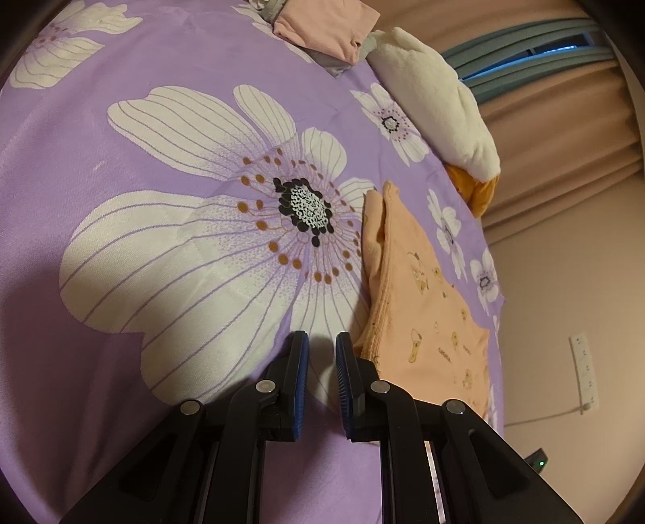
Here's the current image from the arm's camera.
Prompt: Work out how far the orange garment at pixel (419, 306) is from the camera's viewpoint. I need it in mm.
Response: In this image, the depth of the orange garment at pixel (419, 306) is roughly 202 millimeters.

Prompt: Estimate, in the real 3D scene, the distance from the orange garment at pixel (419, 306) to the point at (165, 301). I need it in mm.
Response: Straight-line distance, the orange garment at pixel (419, 306) to the point at (165, 301): 191 millimeters.

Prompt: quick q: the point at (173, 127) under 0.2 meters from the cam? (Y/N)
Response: Y

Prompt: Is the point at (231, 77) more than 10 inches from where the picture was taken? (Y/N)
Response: N

